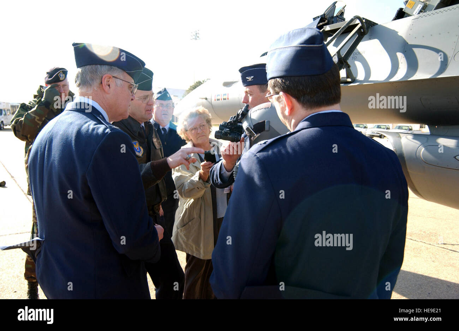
Does the officer wearing flight cap at pixel (311, 194) have a width larger than 0.4 m? Write 1 for yes and 0 for no.
1
Which is nearer in depth, the officer wearing flight cap at pixel (311, 194) or the brown trousers at pixel (200, 272)?
The officer wearing flight cap.
What's the biggest dimension of the soldier in camouflage uniform at pixel (30, 131)?
About 1.50 m.
Which is nearer in depth, the soldier in camouflage uniform at pixel (30, 131) or the blue flight cap at pixel (107, 58)?
The blue flight cap.
